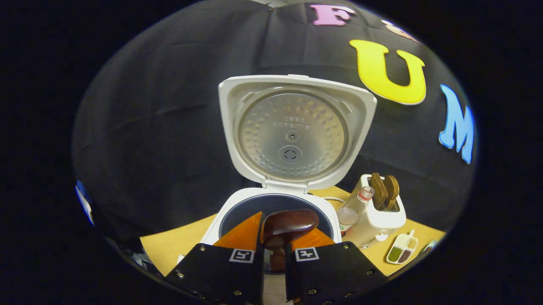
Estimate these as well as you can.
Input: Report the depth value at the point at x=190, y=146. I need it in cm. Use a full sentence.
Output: Seen from the camera, the point at x=190, y=146 lies at a depth of 74.6cm.
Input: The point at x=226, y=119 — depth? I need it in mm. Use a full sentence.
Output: In camera coordinates, the point at x=226, y=119 has a depth of 197mm.
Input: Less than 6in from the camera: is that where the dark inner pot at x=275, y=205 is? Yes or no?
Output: no
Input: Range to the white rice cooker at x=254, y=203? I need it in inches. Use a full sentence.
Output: Seen from the camera, the white rice cooker at x=254, y=203 lies at a depth of 10.1in.
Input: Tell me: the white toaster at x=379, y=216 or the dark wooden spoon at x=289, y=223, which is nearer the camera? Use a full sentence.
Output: In this photo, of the white toaster at x=379, y=216 and the dark wooden spoon at x=289, y=223, the one closer to the camera is the dark wooden spoon.
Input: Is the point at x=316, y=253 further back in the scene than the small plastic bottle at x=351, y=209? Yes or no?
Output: no
